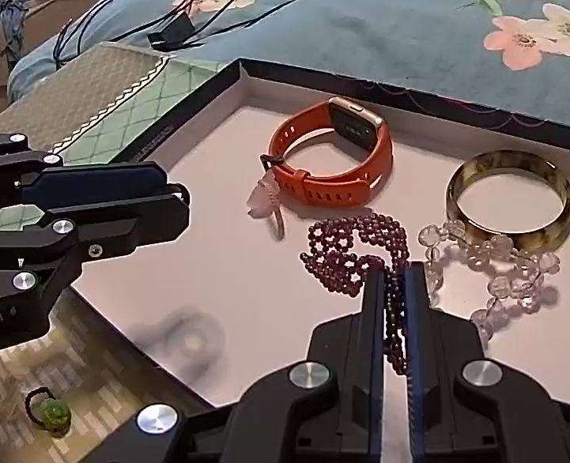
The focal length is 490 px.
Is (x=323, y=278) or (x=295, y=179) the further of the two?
(x=295, y=179)

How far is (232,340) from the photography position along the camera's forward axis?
21.0cm

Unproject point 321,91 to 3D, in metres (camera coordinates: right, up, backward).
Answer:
(0.021, 0.086, -0.290)

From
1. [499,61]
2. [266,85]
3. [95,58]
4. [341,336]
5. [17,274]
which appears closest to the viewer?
[341,336]

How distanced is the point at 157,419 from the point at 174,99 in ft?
1.06

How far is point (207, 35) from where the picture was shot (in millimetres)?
703

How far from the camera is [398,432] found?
0.17 metres

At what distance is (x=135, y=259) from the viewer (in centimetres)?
25.9

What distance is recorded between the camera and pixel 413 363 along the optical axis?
0.09 metres

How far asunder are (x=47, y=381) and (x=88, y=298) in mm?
52

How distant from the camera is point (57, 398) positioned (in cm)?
21.1

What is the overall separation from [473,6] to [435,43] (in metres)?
0.07

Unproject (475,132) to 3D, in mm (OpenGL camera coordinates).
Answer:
(98, 51, -234)

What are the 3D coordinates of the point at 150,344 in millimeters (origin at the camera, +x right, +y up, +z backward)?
(-64, -54, -219)

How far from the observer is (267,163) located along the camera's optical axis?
0.26m

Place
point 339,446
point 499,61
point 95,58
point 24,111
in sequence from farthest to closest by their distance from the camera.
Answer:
point 95,58
point 24,111
point 499,61
point 339,446

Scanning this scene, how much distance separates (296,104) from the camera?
0.31m

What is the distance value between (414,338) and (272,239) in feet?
0.51

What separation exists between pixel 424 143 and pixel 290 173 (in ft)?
0.25

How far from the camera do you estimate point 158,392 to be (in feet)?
0.66

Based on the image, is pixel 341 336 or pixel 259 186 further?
pixel 259 186

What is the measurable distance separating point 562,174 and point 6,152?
10.22 inches

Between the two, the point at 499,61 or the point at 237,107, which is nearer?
the point at 237,107
